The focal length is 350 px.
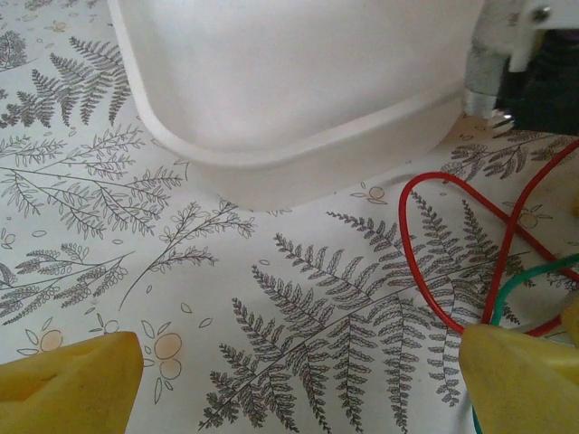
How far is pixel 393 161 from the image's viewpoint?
0.569ft

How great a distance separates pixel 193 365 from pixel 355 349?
0.072 meters

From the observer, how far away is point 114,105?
0.746ft

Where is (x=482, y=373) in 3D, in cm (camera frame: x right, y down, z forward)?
(4.5, 3.7, 8.3)

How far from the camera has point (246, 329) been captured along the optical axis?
0.522 feet

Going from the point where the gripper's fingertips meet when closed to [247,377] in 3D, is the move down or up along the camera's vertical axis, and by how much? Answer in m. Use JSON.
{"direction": "down", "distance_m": 0.034}

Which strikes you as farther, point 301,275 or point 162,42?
point 162,42

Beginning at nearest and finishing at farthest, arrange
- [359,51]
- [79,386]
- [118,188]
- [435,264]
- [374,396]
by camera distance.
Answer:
[79,386] < [374,396] < [435,264] < [118,188] < [359,51]

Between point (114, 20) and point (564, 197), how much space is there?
0.231 meters

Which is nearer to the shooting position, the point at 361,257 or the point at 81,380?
the point at 81,380

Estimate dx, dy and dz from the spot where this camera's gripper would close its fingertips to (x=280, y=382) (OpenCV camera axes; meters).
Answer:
(-0.007, 0.036, 0.055)

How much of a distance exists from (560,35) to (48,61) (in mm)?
303

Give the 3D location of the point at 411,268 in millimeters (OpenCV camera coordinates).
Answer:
(55, 23, 162)

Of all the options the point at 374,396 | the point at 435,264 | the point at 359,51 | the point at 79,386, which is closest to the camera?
the point at 79,386

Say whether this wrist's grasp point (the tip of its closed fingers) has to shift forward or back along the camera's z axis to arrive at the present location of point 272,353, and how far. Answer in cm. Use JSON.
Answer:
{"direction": "forward", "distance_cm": 6.0}

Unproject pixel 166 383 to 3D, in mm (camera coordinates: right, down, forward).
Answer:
(-55, 72, 152)

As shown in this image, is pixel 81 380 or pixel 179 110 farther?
pixel 179 110

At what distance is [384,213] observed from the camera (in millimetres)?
177

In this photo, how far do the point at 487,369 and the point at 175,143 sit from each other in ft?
0.376

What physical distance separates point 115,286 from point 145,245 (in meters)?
0.024

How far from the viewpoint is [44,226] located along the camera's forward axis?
193mm

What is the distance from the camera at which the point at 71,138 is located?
0.218 m

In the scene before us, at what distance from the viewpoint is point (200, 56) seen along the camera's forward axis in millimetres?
235

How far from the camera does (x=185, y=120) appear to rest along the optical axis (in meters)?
0.204

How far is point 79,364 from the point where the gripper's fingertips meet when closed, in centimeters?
5.1

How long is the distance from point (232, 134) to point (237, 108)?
0.020 metres

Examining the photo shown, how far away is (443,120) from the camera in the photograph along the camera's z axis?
0.521ft
